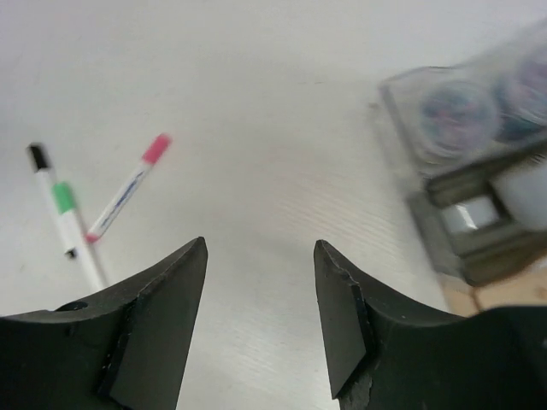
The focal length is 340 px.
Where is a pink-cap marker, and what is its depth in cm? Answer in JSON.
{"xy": [150, 157], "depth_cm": 32.4}
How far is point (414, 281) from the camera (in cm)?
29.4
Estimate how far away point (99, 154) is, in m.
0.334
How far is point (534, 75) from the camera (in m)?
0.251
